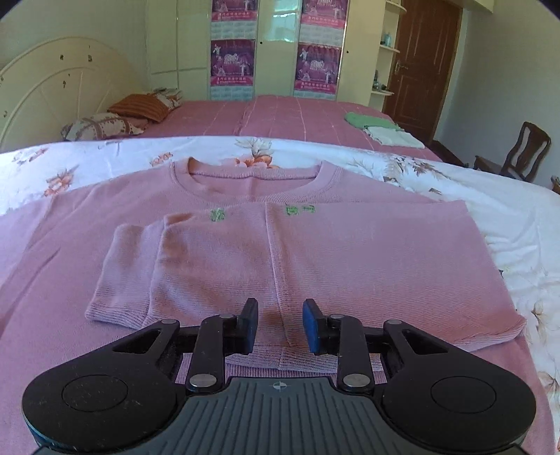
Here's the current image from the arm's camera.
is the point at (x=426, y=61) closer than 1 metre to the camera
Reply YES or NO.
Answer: NO
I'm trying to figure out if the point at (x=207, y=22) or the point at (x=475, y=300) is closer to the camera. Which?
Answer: The point at (x=475, y=300)
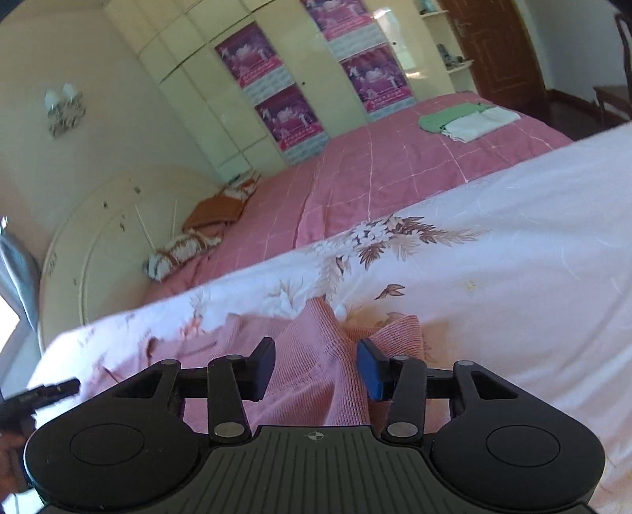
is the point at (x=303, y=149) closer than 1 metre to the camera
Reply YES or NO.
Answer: NO
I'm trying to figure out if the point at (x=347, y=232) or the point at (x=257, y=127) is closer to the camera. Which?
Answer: The point at (x=347, y=232)
